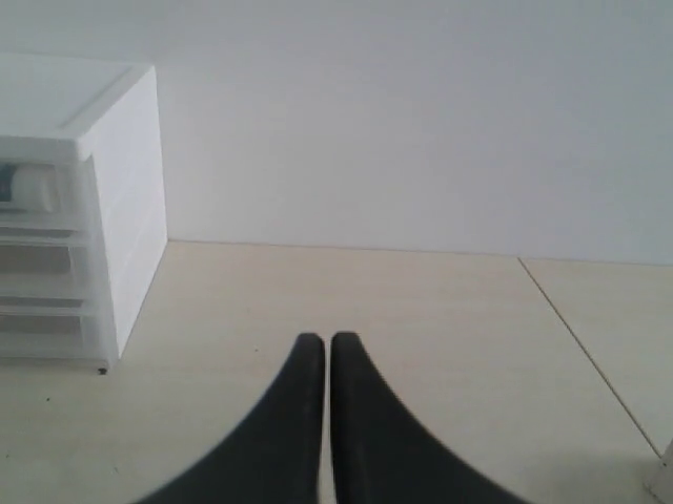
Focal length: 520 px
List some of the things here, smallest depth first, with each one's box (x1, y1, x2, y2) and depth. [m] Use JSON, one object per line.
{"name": "white cylindrical roll", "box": [8, 164, 59, 213], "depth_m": 0.420}
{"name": "white object", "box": [0, 55, 167, 365], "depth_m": 0.439}

